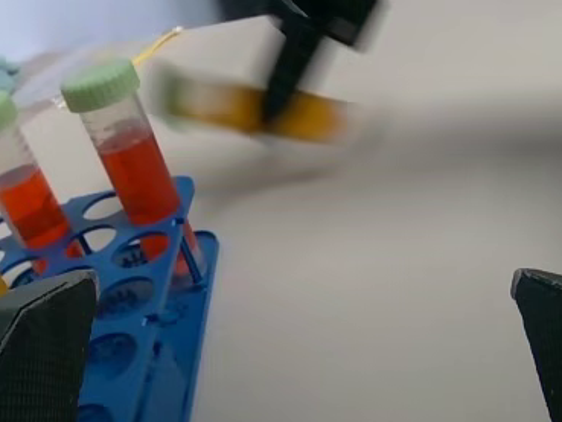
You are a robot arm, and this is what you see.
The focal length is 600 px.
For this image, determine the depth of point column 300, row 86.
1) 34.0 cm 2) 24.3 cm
1
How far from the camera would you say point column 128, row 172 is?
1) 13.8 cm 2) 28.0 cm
2
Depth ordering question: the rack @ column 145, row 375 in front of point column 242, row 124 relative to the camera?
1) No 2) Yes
2
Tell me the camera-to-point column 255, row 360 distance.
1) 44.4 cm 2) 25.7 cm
2
